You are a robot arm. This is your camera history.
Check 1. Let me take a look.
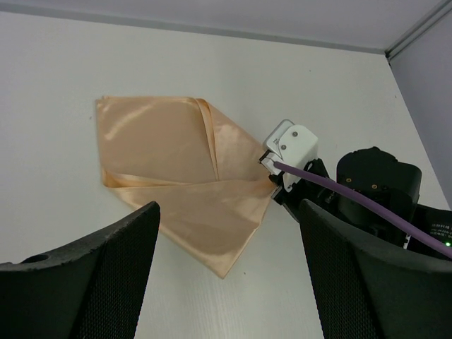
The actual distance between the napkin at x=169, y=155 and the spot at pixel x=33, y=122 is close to 211 millimetres.
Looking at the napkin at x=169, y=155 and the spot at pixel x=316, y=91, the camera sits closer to the napkin at x=169, y=155.
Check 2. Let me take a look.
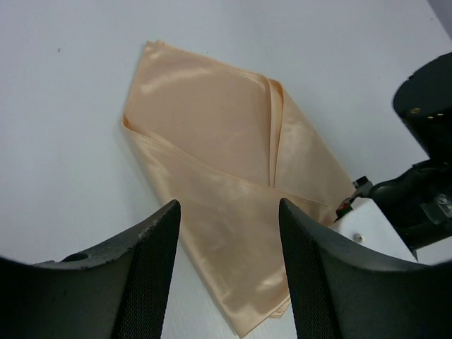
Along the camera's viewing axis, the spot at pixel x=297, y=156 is 363 millimetres out.
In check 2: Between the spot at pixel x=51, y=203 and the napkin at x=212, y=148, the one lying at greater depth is the napkin at x=212, y=148.
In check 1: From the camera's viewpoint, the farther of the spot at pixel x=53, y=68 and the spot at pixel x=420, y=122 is the spot at pixel x=420, y=122.
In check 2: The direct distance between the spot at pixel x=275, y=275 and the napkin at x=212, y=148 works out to 161 millimetres.
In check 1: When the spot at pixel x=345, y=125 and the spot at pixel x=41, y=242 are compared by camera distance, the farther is the spot at pixel x=345, y=125.
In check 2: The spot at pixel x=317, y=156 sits 375 millimetres from the camera.
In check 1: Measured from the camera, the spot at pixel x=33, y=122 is 419 millimetres away.
